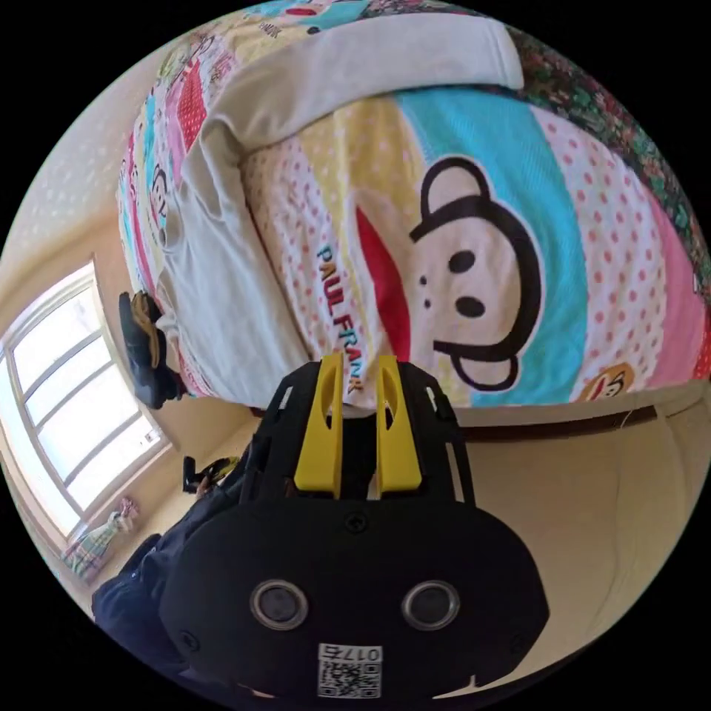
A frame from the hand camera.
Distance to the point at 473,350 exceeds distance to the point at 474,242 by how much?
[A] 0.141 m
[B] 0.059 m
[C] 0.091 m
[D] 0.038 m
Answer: [D] 0.038 m
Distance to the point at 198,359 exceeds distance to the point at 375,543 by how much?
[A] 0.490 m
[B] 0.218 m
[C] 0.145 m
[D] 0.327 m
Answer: [A] 0.490 m
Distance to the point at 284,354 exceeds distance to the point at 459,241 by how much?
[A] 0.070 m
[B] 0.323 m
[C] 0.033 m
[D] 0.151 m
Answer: [D] 0.151 m
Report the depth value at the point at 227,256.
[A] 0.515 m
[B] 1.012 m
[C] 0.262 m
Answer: [C] 0.262 m
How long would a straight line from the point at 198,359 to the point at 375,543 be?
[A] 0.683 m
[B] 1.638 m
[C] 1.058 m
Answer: [A] 0.683 m
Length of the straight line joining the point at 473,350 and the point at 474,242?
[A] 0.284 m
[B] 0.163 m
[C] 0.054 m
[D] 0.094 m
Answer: [D] 0.094 m
